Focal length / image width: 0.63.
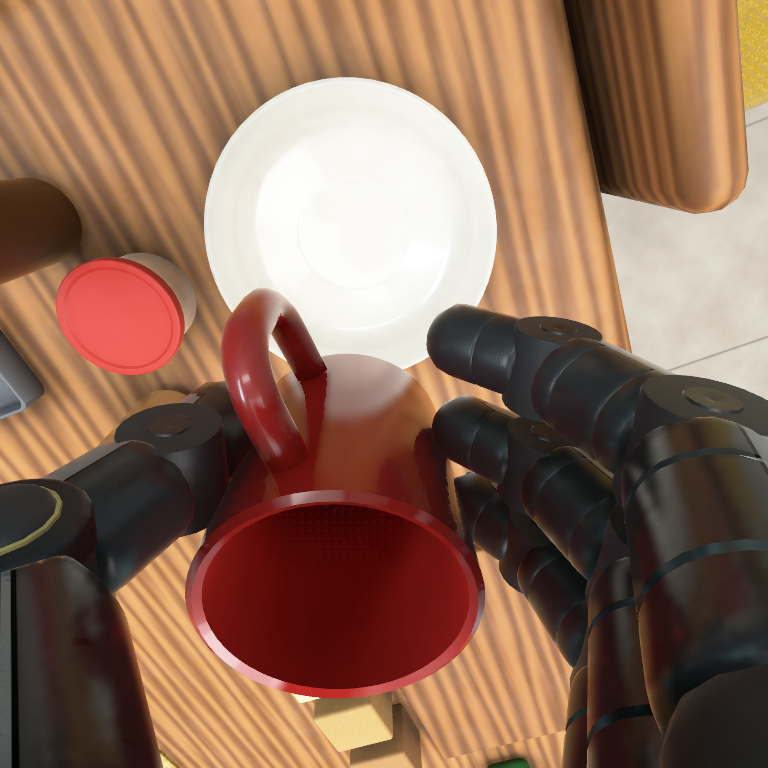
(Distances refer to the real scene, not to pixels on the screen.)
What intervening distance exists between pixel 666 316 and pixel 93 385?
1210mm

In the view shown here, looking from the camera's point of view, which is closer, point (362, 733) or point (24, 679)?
point (24, 679)

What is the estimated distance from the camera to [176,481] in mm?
115

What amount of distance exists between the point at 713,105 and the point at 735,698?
32.6cm

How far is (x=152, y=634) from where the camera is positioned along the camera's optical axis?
0.566 m

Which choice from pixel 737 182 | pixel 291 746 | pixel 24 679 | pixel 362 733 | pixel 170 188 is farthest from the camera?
pixel 291 746

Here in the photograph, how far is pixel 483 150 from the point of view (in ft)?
1.148

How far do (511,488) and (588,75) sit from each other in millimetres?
360

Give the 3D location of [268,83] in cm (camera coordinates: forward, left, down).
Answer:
(33.0, 7.7, -20.1)

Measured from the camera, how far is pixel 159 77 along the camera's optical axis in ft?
1.076

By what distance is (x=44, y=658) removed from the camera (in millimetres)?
68

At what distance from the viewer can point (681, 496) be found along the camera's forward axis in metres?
0.067

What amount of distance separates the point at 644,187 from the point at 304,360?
11.95 inches

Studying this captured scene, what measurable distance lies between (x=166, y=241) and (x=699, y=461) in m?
0.387

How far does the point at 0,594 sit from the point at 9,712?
0.070ft

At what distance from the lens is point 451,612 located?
0.459ft

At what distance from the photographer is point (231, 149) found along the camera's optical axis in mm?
298

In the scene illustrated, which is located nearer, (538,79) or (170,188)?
(538,79)

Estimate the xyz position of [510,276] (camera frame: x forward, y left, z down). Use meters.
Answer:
(0.390, -0.100, -0.085)

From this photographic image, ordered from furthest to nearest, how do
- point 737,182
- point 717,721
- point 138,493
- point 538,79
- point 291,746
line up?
point 291,746
point 538,79
point 737,182
point 138,493
point 717,721

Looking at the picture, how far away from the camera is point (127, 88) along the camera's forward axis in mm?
330

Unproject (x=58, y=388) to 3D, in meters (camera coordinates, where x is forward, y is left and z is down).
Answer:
(0.427, 0.281, 0.004)

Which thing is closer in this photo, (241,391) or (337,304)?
(241,391)
